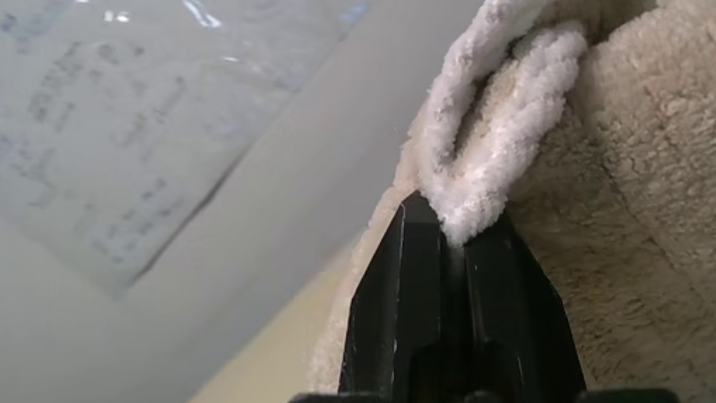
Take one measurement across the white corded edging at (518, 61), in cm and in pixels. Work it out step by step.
True size: about 2.4 cm
Endpoints: (464, 33), (569, 88)
Size in the image = sqrt((569 - 464)^2 + (88 - 33)^2) = 119 px
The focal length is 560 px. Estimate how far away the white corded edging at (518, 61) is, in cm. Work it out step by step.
Depth = focal length * true size / size in the image = 560 * 2.4 / 119 = 11.3 cm
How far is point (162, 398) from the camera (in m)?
1.386
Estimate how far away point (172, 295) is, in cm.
126.1
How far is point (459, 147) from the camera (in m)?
0.117
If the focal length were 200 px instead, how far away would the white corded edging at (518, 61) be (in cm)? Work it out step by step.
Depth = focal length * true size / size in the image = 200 * 2.4 / 119 = 4.0 cm
